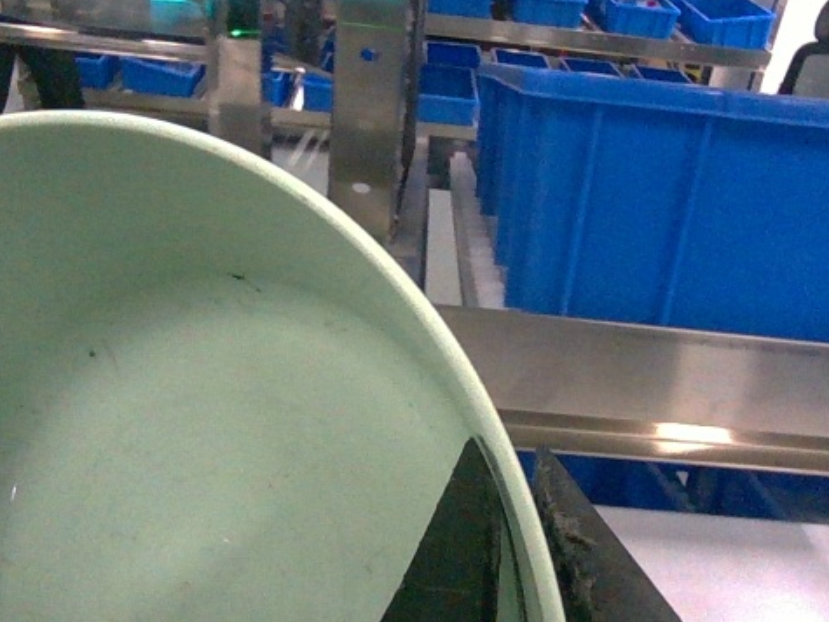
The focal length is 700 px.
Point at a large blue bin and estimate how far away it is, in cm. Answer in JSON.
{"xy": [726, 208], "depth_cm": 43.4}
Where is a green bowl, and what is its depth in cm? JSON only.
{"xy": [135, 453], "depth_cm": 11.9}
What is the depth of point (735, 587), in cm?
53.0
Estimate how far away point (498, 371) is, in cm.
49.0
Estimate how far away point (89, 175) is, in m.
0.090
